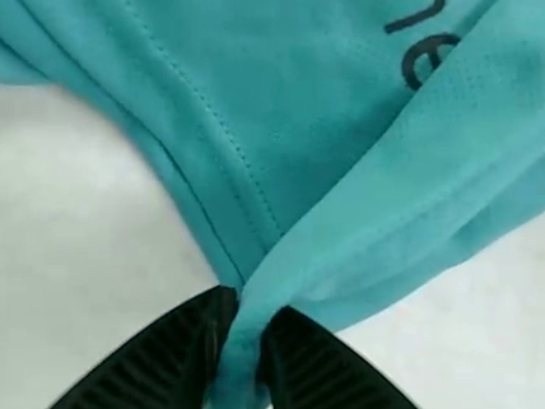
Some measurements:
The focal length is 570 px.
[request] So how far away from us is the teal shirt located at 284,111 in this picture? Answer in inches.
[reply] 5.5
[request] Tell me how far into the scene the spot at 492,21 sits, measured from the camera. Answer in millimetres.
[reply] 124
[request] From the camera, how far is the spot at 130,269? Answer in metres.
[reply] 0.165
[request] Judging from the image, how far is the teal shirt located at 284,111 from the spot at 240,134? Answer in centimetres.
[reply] 1.2
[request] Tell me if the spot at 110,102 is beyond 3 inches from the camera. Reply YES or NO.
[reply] YES.
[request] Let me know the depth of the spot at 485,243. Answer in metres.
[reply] 0.149
